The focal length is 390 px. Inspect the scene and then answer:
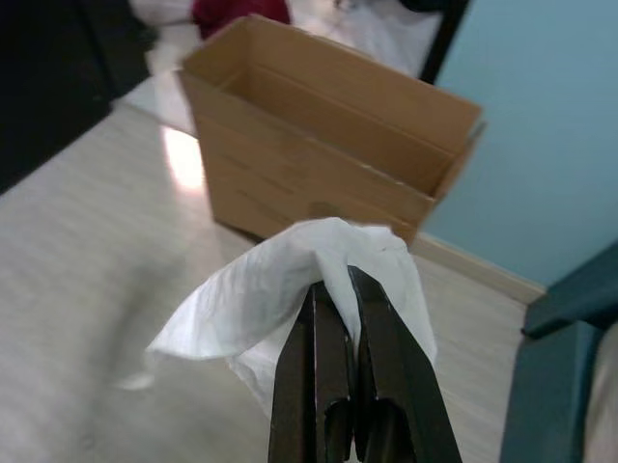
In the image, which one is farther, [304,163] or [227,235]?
[227,235]

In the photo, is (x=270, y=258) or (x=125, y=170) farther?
(x=125, y=170)

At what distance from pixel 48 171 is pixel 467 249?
997 mm

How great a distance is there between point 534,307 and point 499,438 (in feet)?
0.940

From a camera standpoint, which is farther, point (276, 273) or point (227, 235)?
point (227, 235)

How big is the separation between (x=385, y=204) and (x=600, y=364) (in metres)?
0.454

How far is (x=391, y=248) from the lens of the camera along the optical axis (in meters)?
0.138

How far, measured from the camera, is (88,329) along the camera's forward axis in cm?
77.5

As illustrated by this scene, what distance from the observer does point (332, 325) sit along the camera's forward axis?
0.251 ft

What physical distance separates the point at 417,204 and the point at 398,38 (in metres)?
0.529

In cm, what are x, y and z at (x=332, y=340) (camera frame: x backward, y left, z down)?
(-7.3, -0.4, 2.1)

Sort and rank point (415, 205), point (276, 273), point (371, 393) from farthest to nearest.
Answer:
point (415, 205) → point (276, 273) → point (371, 393)

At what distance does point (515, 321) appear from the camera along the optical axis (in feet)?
2.898

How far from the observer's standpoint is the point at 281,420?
0.209 ft

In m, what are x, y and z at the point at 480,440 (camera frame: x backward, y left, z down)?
(-0.751, -0.330, 0.413)

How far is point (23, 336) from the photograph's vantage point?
2.500ft

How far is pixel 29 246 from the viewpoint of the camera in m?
0.843

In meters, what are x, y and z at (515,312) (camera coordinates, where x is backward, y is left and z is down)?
(-0.893, -0.471, 0.198)

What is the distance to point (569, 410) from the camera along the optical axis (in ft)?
2.035

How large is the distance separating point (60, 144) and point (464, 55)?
94.0cm

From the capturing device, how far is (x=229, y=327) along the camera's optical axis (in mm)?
118

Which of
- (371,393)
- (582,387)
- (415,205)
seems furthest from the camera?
(582,387)

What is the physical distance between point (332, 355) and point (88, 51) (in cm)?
108.7
